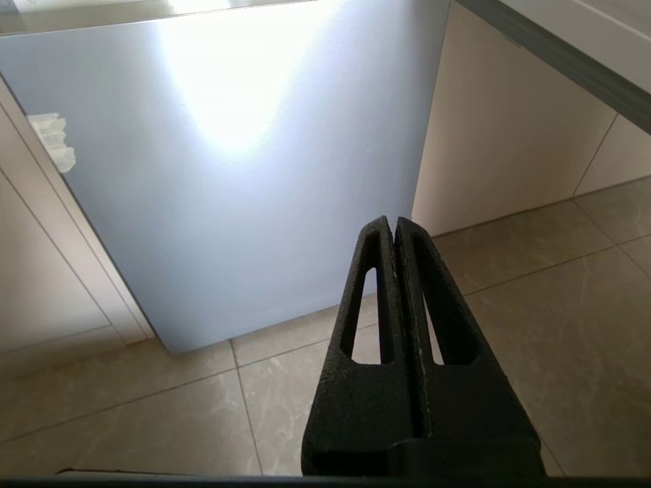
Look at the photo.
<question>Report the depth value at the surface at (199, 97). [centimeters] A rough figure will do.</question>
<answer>Roughly 64 cm from the viewpoint.</answer>
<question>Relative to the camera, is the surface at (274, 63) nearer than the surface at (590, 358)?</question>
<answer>Yes.</answer>
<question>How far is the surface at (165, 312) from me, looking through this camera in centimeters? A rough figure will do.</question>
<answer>Estimated at 95 cm.</answer>
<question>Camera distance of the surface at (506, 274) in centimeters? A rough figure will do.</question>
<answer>Roughly 125 cm from the viewpoint.</answer>
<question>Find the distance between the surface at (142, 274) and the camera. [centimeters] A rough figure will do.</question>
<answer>It's roughly 85 cm from the lens.</answer>
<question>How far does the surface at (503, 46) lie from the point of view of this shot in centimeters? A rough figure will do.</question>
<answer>It's roughly 86 cm from the lens.</answer>
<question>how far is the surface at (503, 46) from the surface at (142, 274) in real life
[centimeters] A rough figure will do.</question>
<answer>That's roughly 84 cm.</answer>
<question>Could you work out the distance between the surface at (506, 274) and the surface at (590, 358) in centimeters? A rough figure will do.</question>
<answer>Somewhere around 31 cm.</answer>
